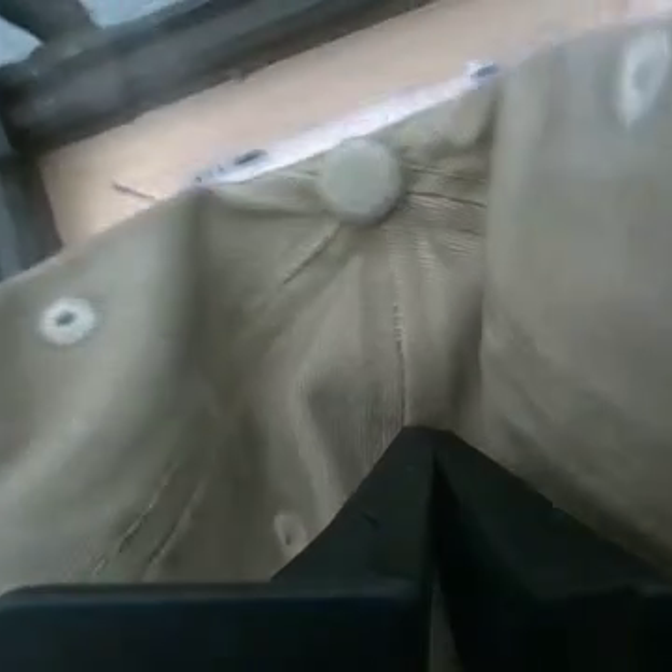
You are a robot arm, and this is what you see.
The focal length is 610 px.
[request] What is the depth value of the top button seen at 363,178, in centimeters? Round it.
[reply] 12 centimeters or so.
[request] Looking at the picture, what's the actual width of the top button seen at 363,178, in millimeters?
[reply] 17 millimeters, roughly.
